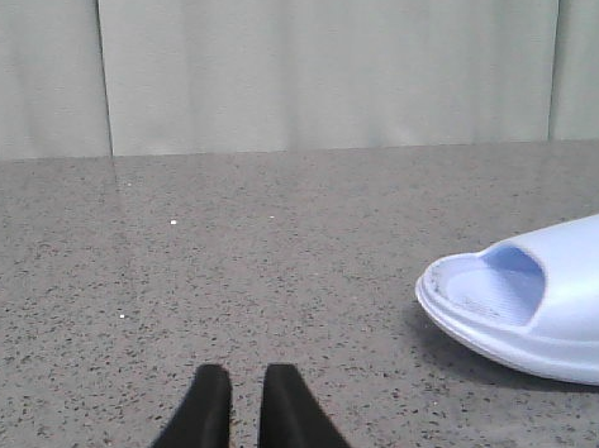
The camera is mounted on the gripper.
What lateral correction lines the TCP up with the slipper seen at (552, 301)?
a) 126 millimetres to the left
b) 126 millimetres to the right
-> b
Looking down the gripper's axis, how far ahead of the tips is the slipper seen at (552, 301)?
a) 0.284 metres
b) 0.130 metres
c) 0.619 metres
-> b
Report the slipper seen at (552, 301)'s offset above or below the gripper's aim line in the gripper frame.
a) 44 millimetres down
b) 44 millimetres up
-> a
